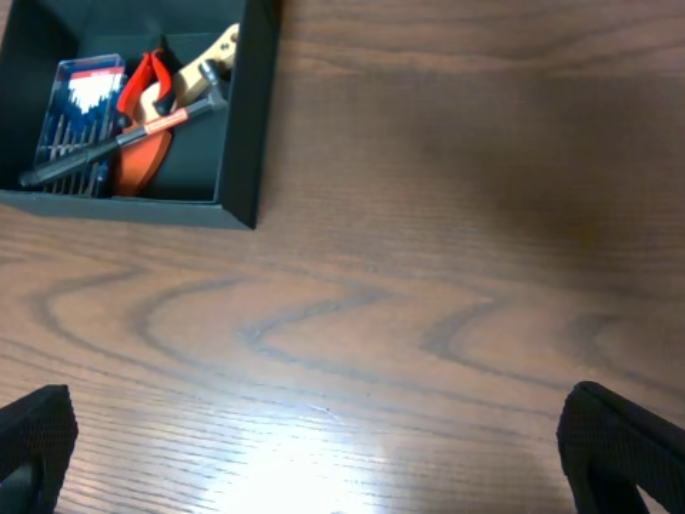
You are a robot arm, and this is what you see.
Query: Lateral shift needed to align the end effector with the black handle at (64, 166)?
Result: Left by 18 centimeters
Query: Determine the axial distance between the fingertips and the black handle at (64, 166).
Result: 28 centimeters
